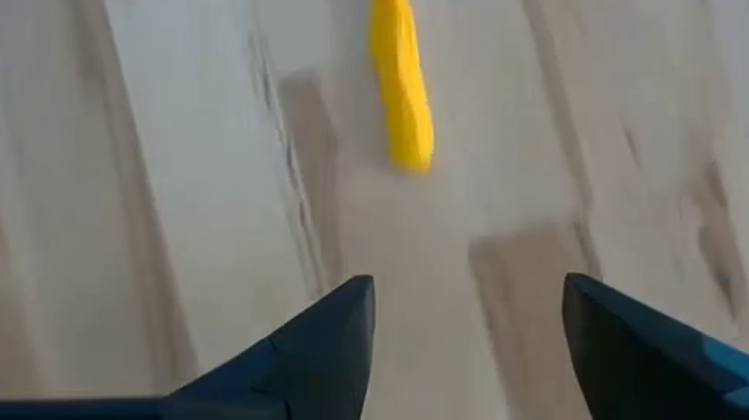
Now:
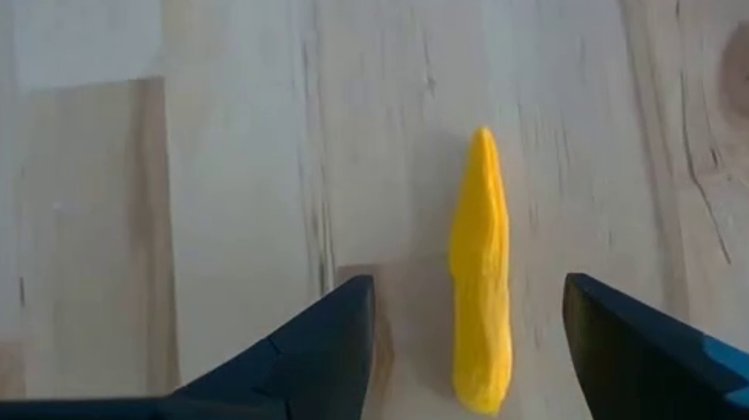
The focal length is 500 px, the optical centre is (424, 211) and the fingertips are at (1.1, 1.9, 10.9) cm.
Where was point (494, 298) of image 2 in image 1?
[411, 75]
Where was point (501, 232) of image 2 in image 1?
[408, 22]
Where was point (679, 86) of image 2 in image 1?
out of view
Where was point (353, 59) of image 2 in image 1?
out of view
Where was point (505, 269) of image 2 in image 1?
[416, 54]
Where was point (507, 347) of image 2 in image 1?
[427, 113]
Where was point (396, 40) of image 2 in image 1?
out of view
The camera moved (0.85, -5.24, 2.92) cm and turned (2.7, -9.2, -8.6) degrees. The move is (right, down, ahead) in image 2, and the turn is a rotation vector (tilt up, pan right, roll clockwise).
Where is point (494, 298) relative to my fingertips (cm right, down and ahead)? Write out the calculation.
In image 1: (411, 75)
Lens distortion: small
Corrected for the turn = (411, 75) rotated by (-2.7, 9.2, 8.6) degrees = (510, 104)
Shift in y = 104 - 298 = -194 px
Pixels from centre = 104 - 211 = -107 px
Depth = (focal length × move down - pixels from centre × move ahead) / shift = (500 × (-5.24) - (-107) × 2.92) / (-194) = (-2620 - (-312.44)) / (-194) = -2307.56 / (-194) = 11.9 cm
Right of the camera = (x - centre x) × depth / focal length = (494 - 424) × 11.9 / 500 = 1.7 cm
Down from the camera = (y - centre y) × depth / focal length = (298 - 211) × 11.9 / 500 = 2.1 cm
From the fingertips = (right, down, depth) - fingertips = (1.7, 2.1, 11.9) - (1.1, 1.9, 10.9) = (0.6, 0.2, 1.0) cm
Between the fingers? maybe
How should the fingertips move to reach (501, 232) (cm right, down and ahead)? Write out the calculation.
In image 1: (408, 22)
Lens distortion: small
Corrected for the turn = (408, 22) rotated by (-2.7, 9.2, 8.6) degrees = (515, 52)
Shift in y = 52 - 232 = -180 px
Pixels from centre = 52 - 211 = -159 px
Depth = (focal length × move down - pixels from centre × move ahead) / shift = (500 × (-5.24) - (-159) × 2.92) / (-180) = (-2620 - (-464.28)) / (-180) = -2155.72 / (-180) = 12.0 cm
Right of the camera = (x - centre x) × depth / focal length = (501 - 424) × 12.0 / 500 = 1.8 cm
Down from the camera = (y - centre y) × depth / focal length = (232 - 211) × 12.0 / 500 = 0.5 cm
From the fingertips = (right, down, depth) - fingertips = (1.8, 0.5, 12.0) - (1.1, 1.9, 10.9) = (0.7, -1.4, 1.1) cm
Between the fingers? maybe
